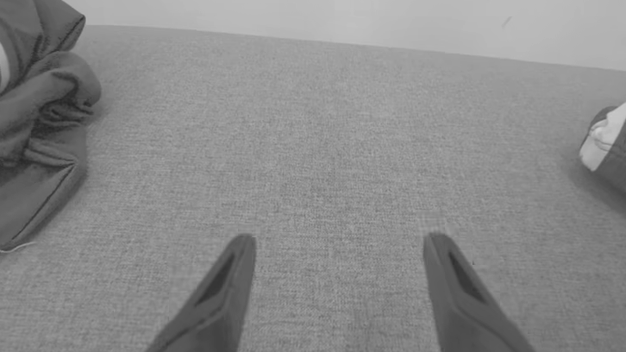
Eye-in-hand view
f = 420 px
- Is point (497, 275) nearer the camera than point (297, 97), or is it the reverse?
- point (497, 275)
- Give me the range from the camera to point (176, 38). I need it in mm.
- 398 mm
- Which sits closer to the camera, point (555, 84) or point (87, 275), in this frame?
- point (87, 275)
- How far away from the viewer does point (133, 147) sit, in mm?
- 242 mm
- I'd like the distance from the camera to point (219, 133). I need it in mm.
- 256 mm
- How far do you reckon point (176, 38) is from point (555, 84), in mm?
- 337 mm
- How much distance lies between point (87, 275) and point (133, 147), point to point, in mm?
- 90 mm
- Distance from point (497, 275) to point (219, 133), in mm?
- 174 mm
